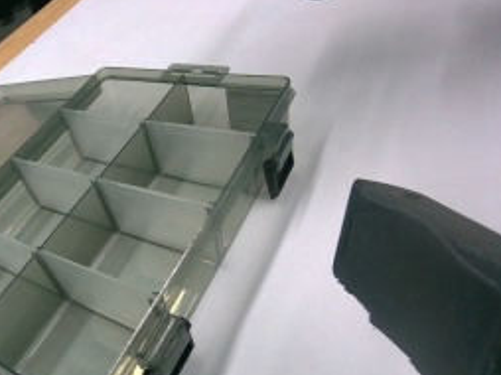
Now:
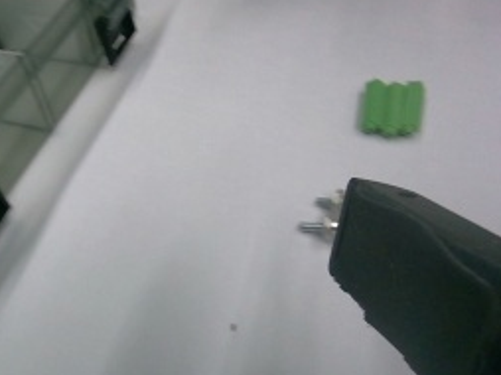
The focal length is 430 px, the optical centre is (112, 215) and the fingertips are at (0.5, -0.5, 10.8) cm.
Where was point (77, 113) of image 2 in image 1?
[244, 245]
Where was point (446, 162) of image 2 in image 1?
out of view
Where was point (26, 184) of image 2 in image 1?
[202, 319]
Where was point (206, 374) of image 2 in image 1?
out of view
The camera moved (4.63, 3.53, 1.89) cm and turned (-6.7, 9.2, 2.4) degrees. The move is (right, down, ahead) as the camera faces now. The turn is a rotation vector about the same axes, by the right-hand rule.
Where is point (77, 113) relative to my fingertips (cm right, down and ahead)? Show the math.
In image 1: (244, 245)
Lens distortion: small
With the camera's turn undone = (244, 245) rotated by (6.7, -9.2, -2.4) degrees = (171, 190)
Parallax in x = 171 - 77 = 94 px
Pixels from centre = 171 - 112 = 59 px
Depth = (focal length · move right - pixels from centre · move ahead) / parallax = (430 · 4.63 - 59 · 1.89) / 94 = (1990.9 - 111.51) / 94 = 1879.39 / 94 = 20.0 cm
Right of the camera = (x - centre x) · depth / focal length = (77 - 112) · 20.0 / 430 = -1.6 cm
Down from the camera = (y - centre y) · depth / focal length = (113 - 215) · 20.0 / 430 = -4.7 cm
From the fingertips = (right, down, depth) - fingertips = (-1.6, -4.7, 20.0) - (0.5, -0.5, 10.8) = (-2.1, -4.2, 9.2) cm
Between the fingers? no
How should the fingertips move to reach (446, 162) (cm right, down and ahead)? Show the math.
In image 1: out of view, so can't triangulate
Estimated depth ≈ 14.9 cm
Right of the camera = (x - centre x) · depth / focal length = (446 - 112) · 14.9 / 430 = 11.6 cm
Down from the camera = (y - centre y) · depth / focal length = (162 - 215) · 14.9 / 430 = -1.8 cm
From the fingertips = (right, down, depth) - fingertips = (11.6, -1.8, 14.9) - (0.5, -0.5, 10.8) = (11.1, -1.3, 4.1) cm
Between the fingers? no
